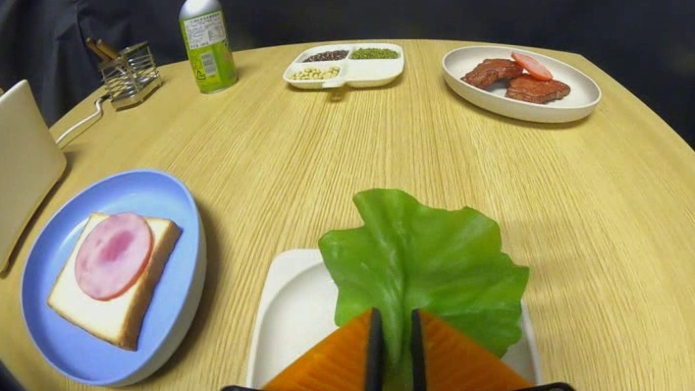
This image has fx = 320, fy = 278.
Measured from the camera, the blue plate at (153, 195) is 23.5cm away.
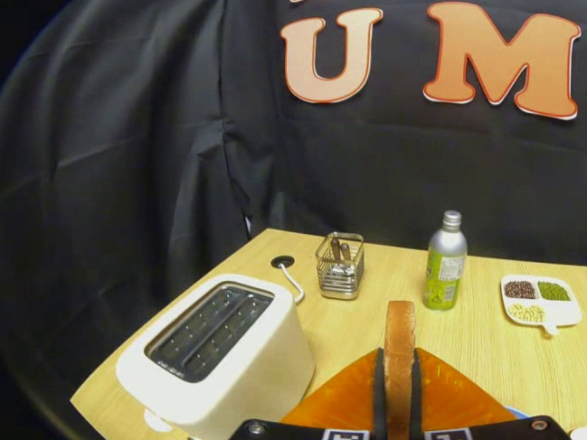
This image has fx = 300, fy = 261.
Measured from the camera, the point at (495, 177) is 56.6cm away.
